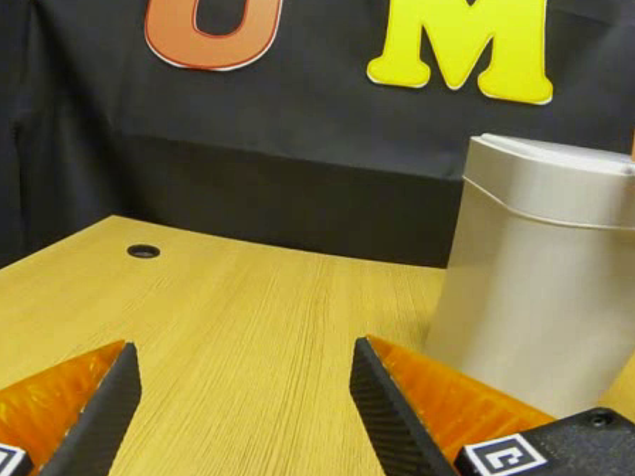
What is the distance between the camera and the spot at x=503, y=104?
A: 36 cm
B: 70 cm
C: 10 cm
D: 19 cm
=> B: 70 cm
The spot at x=289, y=390 and the spot at x=532, y=84: which one is nearer to the camera?
A: the spot at x=289, y=390
B: the spot at x=532, y=84
=> A: the spot at x=289, y=390
Please determine how far apart the spot at x=503, y=104 and the spot at x=289, y=390 are.
A: 34 cm
B: 111 cm
C: 18 cm
D: 61 cm
=> D: 61 cm
Distance of the spot at x=367, y=41 from the lens?
A: 35 cm
B: 69 cm
C: 264 cm
D: 135 cm
=> B: 69 cm
Estimate how far the spot at x=367, y=41 lies from the spot at x=183, y=240 in the physical scene.
A: 49 cm
B: 72 cm
=> A: 49 cm
The spot at x=396, y=210 closer than 140 cm to the lens?
A: No
B: Yes
=> B: Yes
Estimate the distance between the camera and the spot at x=183, y=240.
A: 37 cm
B: 73 cm
=> B: 73 cm
